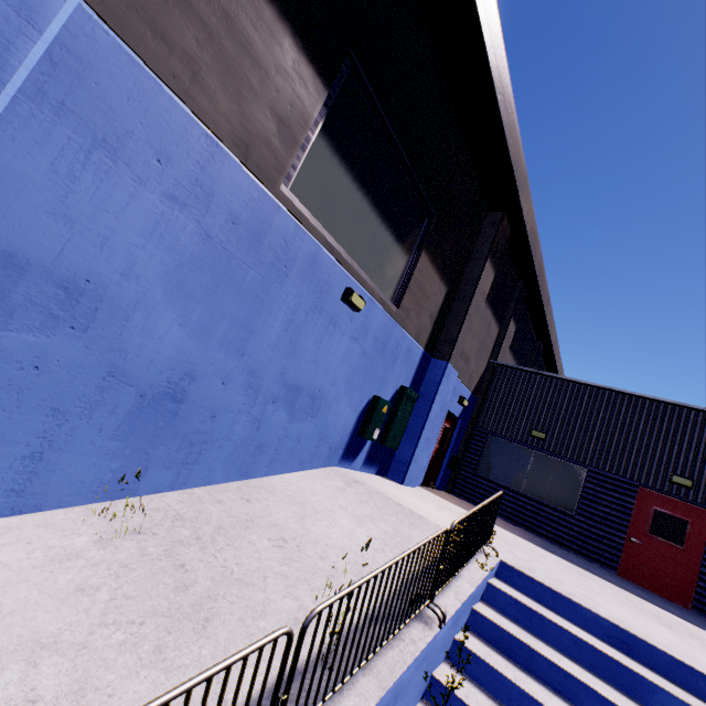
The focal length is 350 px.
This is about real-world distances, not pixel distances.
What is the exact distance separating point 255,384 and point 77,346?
2.34 meters

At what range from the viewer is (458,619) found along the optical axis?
4.12 m

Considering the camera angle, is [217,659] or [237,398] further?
[237,398]

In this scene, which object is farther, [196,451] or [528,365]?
[528,365]

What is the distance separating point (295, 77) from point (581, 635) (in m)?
8.20

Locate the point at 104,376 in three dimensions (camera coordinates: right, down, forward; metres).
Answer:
(-2.76, 0.26, 3.91)

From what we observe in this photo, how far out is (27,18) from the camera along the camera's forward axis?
8.52 feet

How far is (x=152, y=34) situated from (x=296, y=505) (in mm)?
5951

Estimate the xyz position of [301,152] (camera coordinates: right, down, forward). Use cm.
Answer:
(-77, -302, 533)

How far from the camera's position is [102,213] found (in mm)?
3588

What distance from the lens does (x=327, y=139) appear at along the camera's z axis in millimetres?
5730

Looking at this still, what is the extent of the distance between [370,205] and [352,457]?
5.38 m

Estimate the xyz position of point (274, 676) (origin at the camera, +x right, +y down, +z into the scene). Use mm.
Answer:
(-589, 2417, 2635)

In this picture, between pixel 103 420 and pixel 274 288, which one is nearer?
pixel 103 420

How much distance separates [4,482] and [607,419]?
13.5 metres

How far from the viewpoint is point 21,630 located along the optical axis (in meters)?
2.48

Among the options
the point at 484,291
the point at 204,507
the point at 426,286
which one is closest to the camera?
the point at 204,507

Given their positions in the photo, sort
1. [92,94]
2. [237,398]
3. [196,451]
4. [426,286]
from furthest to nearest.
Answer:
[426,286] → [237,398] → [196,451] → [92,94]

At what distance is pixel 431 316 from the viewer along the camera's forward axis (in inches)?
375

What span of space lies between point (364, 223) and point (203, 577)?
605 centimetres

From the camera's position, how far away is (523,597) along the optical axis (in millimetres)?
4922

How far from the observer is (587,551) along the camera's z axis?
10.0 meters

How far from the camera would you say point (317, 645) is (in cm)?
300
